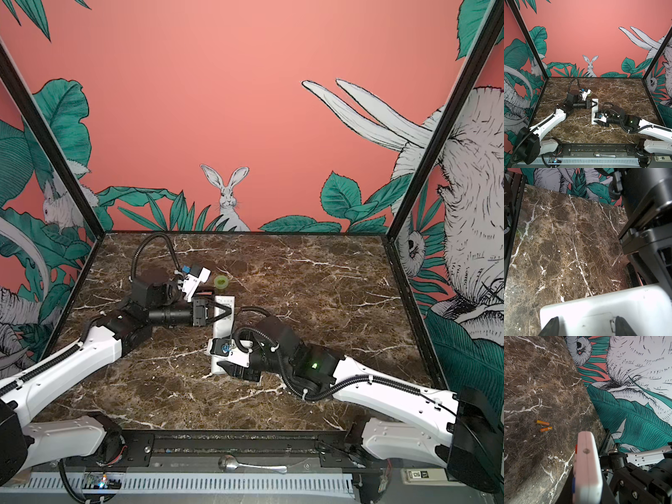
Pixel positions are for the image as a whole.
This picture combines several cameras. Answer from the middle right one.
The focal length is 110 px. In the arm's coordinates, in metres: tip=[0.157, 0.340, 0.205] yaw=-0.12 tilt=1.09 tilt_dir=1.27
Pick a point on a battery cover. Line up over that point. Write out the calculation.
Battery cover: pixel (596, 327)
Where the gripper would land: (582, 324)
Gap right in the image ≈ 0.011 m
Gap up in the image ≈ -0.003 m
Image right, in the arm's axes = (cos(yaw), sin(yaw)) = (cos(-0.12), sin(-0.12)) = (0.993, -0.120)
Image up, in the arm's axes = (-sin(yaw), cos(yaw)) = (0.120, 0.993)
Move = gap right · image right + gap up · image up = 0.011 · (0.993, -0.120) + (-0.003) · (0.120, 0.993) = (0.011, -0.004) m
Goal = tip + move = (0.157, 0.340) + (0.011, -0.004) = (0.168, 0.336) m
Distance to move = √(0.011² + (-0.004)²) = 0.012 m
Lined up to begin with (within 0.02 m)? 0.012 < 0.02, so yes
